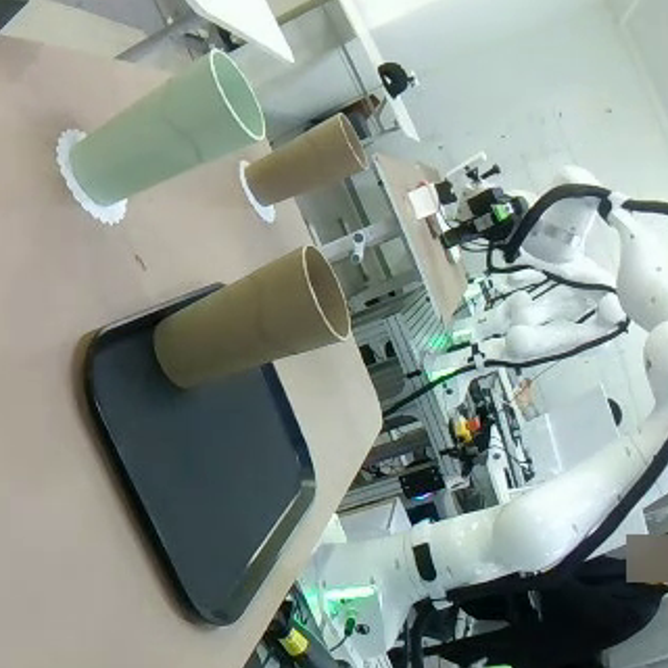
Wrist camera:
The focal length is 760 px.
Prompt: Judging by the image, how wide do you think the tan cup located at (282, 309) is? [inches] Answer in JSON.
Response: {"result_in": 2.8}

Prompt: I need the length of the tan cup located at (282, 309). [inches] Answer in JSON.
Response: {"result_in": 6.8}

